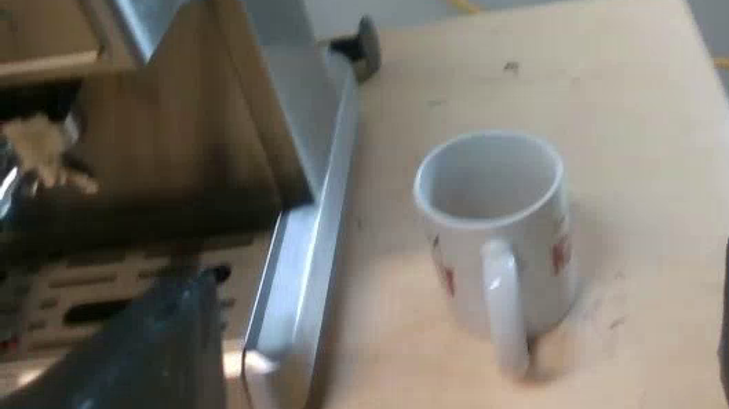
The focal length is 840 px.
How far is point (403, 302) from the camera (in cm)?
51.7
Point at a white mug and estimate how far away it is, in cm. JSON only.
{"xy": [499, 236], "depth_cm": 42.7}
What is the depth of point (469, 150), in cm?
49.0
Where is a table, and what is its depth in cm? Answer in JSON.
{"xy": [607, 84], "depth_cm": 66.7}
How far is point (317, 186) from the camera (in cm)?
53.6
